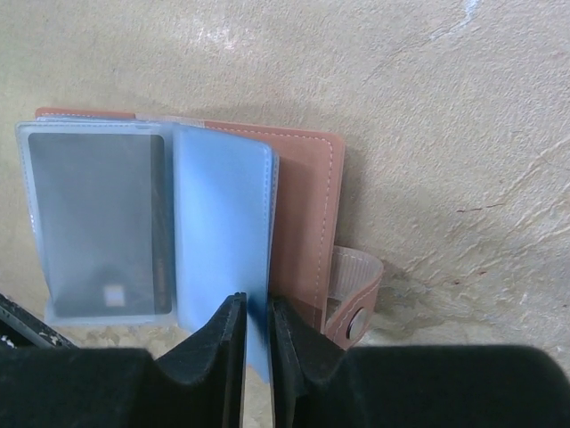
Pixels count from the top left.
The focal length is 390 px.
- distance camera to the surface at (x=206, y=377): 6 centimetres
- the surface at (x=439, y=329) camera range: 15 centimetres
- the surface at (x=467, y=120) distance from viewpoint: 13 centimetres
